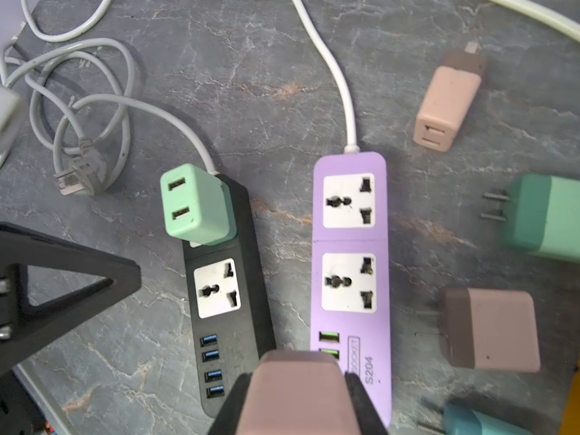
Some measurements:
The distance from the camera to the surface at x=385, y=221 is 7.3 inches.
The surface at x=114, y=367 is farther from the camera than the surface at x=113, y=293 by 3.2 inches.
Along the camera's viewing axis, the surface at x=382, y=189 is 7.4 inches out.
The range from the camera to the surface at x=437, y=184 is 8.2 inches.
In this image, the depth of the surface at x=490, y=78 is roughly 8.3 inches.
